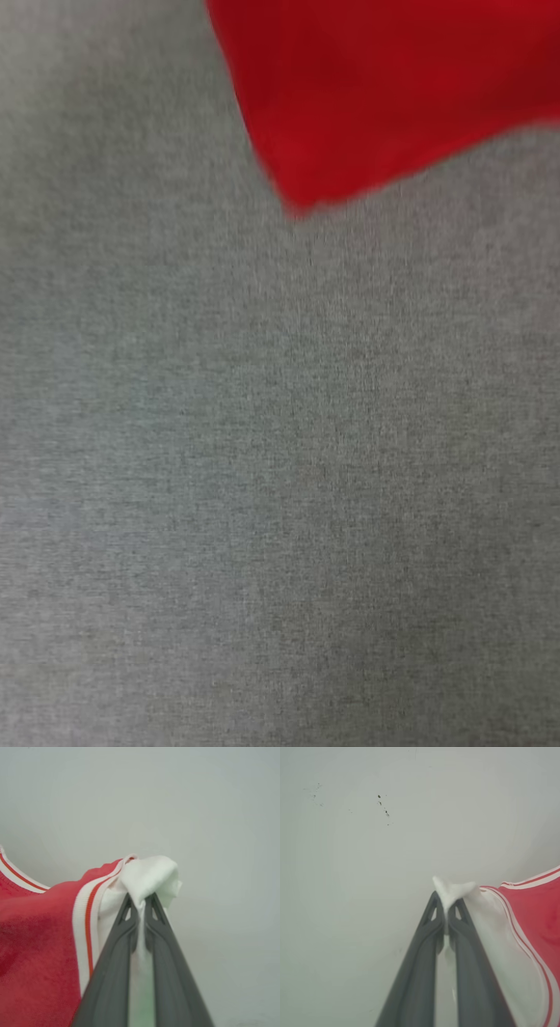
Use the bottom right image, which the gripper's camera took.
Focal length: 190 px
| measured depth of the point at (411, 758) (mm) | 346 |
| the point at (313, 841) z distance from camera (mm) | 360 |
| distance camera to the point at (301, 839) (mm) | 357 |
